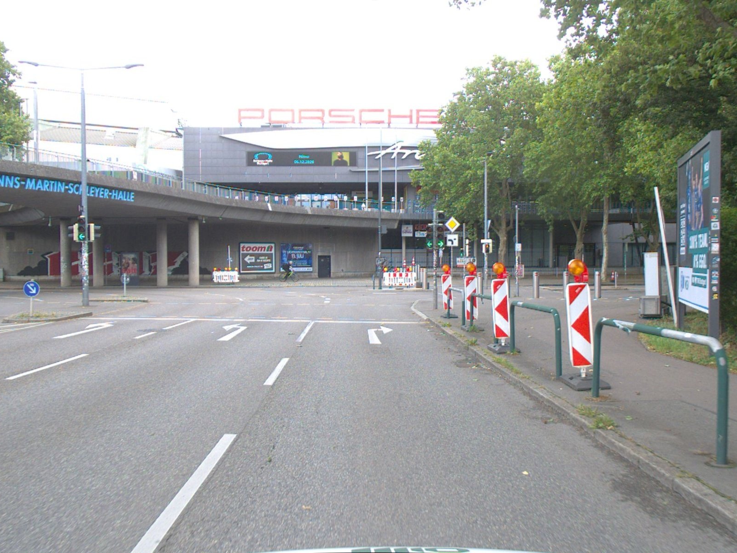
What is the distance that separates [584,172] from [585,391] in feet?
169

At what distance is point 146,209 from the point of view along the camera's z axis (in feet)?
171

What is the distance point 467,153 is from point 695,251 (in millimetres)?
53162

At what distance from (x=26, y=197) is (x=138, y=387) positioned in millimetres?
38099

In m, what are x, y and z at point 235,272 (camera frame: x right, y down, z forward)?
(-10.81, -0.29, 60.29)

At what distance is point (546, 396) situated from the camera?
911 cm

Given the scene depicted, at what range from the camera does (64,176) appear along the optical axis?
42.0m

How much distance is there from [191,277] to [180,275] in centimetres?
931

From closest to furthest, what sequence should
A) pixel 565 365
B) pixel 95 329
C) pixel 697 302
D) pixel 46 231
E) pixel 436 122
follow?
1. pixel 565 365
2. pixel 697 302
3. pixel 95 329
4. pixel 46 231
5. pixel 436 122

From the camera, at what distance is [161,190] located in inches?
2006

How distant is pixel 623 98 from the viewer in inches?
840

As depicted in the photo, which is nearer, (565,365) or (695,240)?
(565,365)

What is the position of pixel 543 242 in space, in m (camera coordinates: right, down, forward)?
(18.72, -3.51, 79.31)

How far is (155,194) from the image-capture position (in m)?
50.2

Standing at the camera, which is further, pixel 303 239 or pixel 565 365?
pixel 303 239

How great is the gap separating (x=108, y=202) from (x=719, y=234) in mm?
40958

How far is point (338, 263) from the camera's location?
75.2 m

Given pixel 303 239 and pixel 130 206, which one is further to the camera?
pixel 303 239

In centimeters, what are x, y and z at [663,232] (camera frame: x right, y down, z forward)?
(631, -91, 1588)

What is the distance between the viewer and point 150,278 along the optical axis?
67.9m

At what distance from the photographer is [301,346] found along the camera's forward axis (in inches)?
589

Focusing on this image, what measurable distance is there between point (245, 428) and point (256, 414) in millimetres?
800

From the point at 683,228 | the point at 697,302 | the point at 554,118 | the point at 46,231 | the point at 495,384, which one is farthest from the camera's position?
the point at 46,231
